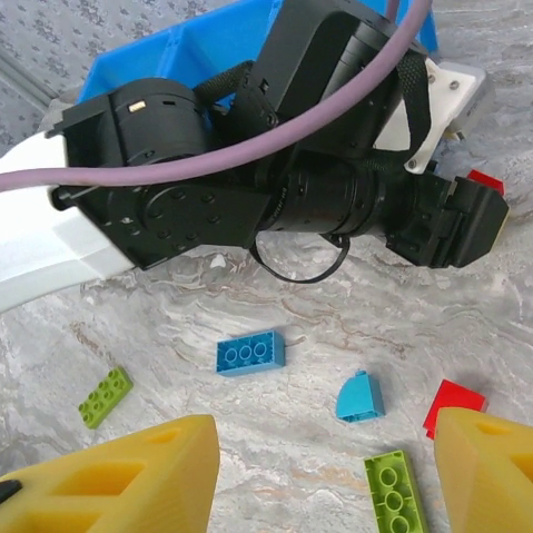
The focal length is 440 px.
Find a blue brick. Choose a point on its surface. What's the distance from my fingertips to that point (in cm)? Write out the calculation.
Where the fingertips would meet: pixel (325, 430), depth ~ 9.3 cm
Blue brick: pixel (250, 353), depth ~ 40.7 cm
Forward = object depth - fingertip depth = 40.7 - 9.3 = 31.4 cm
Right of the fingertips ~ -6.7 cm
Down from the fingertips ~ 4.6 cm
Distance = sqrt(forward**2 + right**2 + down**2) = sqrt(31.4**2 + (-6.7)**2 + 4.6**2) = 32.4 cm
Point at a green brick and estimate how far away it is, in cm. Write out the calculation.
Position in the image: (395, 494)
Opposite edges: (371, 500), (416, 490)
Apparent size = sqrt((416 - 371)**2 + (500 - 490)**2) = 46 px
Physical size ~ 3.4 cm
Distance = focal length * physical size / apparent size = 440 * 3.4 / 46 = 32.5 cm
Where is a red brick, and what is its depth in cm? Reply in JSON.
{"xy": [454, 397], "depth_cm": 30.9}
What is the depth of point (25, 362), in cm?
56.5
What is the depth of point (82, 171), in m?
0.17
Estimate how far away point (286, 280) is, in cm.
44.7
